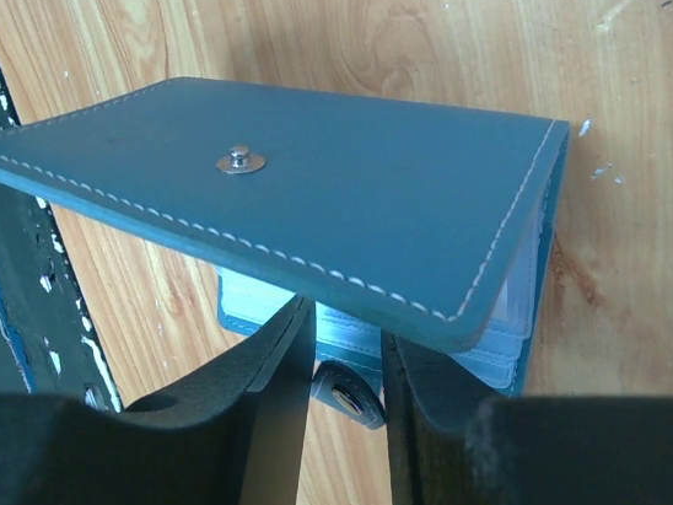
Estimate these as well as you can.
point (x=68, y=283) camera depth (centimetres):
24.2
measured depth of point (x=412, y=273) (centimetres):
7.6
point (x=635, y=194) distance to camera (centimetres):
11.6
